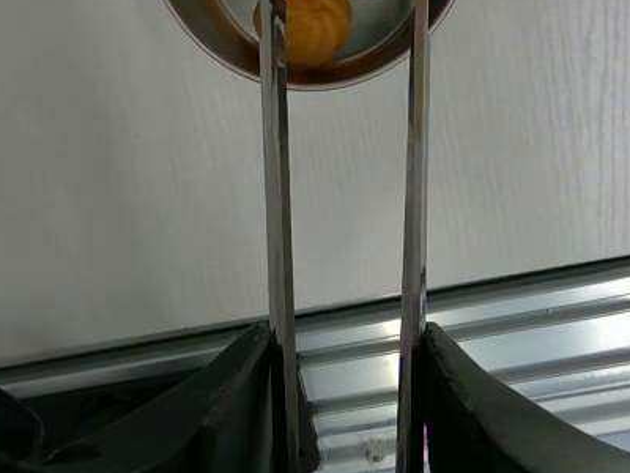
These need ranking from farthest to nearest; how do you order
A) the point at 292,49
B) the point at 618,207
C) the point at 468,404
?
the point at 618,207 → the point at 292,49 → the point at 468,404

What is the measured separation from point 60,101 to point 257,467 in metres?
0.235

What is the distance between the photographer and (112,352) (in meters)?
0.333

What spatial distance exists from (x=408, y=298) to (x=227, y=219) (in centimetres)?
9.9

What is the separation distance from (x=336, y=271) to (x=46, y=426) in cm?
18.2

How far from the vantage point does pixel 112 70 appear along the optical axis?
0.291 meters

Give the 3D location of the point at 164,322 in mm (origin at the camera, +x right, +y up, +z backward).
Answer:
(-79, -45, -324)

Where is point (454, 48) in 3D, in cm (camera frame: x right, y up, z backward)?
(6.3, 8.5, -27.9)

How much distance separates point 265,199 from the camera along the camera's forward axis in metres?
0.302

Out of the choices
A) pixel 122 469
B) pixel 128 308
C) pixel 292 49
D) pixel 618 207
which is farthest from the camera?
pixel 128 308

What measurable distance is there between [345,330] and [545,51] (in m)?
0.165

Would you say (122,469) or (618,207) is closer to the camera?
(122,469)

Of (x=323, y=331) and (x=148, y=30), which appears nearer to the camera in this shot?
(x=148, y=30)

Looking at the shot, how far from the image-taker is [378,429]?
334 millimetres

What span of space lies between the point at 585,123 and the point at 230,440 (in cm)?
25.1

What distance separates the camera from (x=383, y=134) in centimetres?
29.1

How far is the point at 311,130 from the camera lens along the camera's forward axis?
29.3 cm

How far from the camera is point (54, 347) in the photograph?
0.332m

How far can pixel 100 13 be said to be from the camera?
0.932 ft

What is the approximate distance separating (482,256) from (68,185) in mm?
208

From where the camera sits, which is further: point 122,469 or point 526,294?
point 526,294

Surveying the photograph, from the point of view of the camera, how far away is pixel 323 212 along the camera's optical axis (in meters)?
0.303

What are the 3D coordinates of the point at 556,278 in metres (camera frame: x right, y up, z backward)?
(0.123, -0.021, -0.306)
